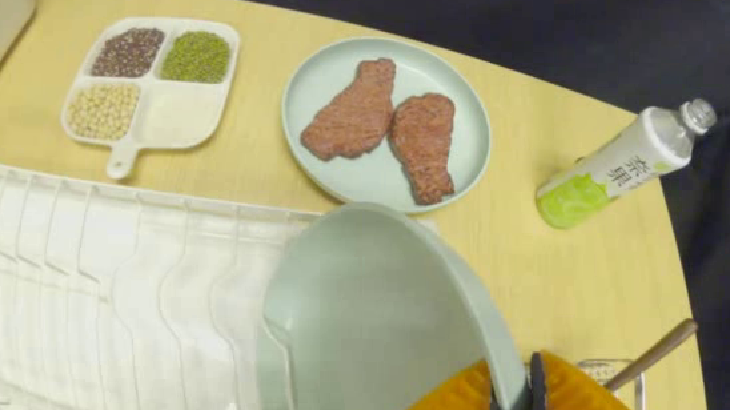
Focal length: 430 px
Order the wooden-handled spoon near (652,356) and point (406,64) by distance to the camera: which is closest?
The wooden-handled spoon near (652,356) is closer to the camera.
depth from camera for the pale green round plate near (370,341)
(in centimetres) Round it.
Somewhere near 21 cm.
Who's farther from the camera here, point (378,93) or point (702,79)?
The more distant is point (702,79).
Depth estimate for point (658,11), please. (in centimetres) Round it.
45 cm.
